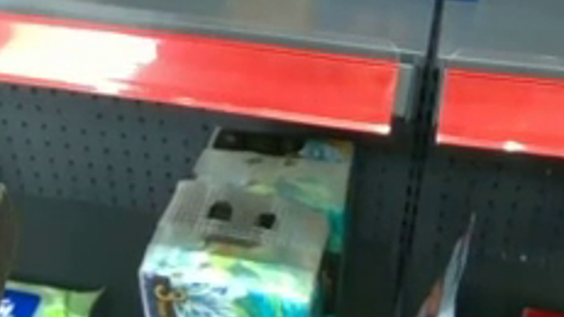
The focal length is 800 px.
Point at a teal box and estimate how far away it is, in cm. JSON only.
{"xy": [233, 257], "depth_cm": 61.6}
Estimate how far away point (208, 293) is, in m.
0.610
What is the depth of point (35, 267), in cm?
88.1
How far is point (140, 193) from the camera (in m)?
0.923
